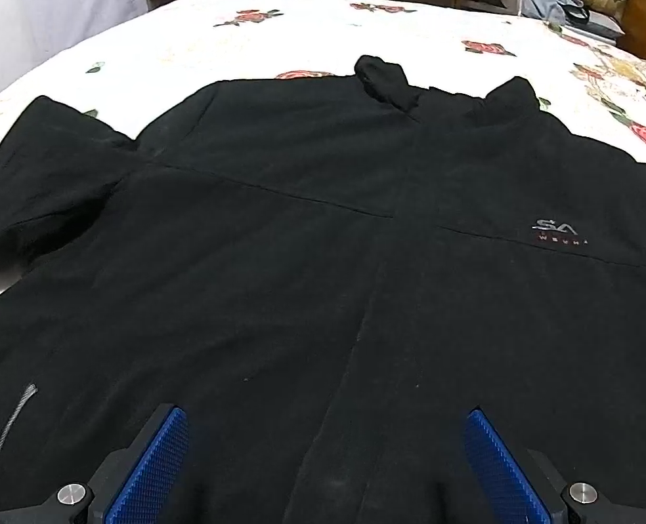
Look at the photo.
> At which pixel can you see the black jacket, and how far away, in inches? Answer "none" if you can't see it.
(x=326, y=290), 8.2 inches
> Is the surface at (x=578, y=380) more distant from the camera than 5 inches? True or false?
True.
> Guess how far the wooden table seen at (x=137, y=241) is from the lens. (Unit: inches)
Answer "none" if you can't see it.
none
> Straight-line distance, the surface at (x=592, y=180) to the big bed seen at (x=169, y=35), in inches? Answer "none" if you can't see it.
About 30.0 inches.
